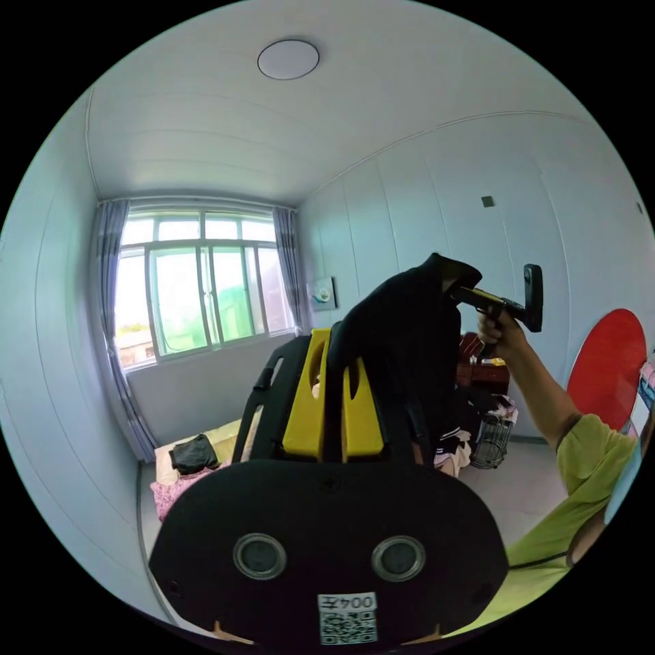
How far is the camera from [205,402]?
207.3 cm

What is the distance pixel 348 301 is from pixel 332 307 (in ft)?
1.06

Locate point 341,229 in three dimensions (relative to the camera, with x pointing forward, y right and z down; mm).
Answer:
(2490, 168, -1460)

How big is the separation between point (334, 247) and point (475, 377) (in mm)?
2402

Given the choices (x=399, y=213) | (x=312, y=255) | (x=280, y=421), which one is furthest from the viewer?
(x=312, y=255)

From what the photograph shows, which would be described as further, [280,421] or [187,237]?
[187,237]

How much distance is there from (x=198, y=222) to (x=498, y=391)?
13.686 ft

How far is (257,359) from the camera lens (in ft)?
8.80

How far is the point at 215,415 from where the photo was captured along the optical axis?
2.15 metres

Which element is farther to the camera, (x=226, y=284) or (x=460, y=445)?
(x=226, y=284)

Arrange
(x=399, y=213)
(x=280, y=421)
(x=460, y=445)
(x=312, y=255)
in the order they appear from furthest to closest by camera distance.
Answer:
(x=312, y=255)
(x=399, y=213)
(x=460, y=445)
(x=280, y=421)

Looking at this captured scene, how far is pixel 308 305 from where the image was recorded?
10.729 feet

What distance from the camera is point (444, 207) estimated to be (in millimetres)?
1500

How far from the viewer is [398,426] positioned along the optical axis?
67 mm

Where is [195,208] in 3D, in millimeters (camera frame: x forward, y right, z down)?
(2025, -1933, -1799)

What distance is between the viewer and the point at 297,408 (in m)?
0.07

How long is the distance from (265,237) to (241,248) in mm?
518

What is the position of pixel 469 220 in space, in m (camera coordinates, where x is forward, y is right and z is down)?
(1.365, 1.337, -1.078)

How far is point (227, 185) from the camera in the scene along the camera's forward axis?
6.827ft

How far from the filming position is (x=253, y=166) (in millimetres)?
1847

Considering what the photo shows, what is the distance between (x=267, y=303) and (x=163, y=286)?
157.4cm

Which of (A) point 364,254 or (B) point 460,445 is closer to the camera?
(B) point 460,445

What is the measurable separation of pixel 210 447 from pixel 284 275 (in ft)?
8.63
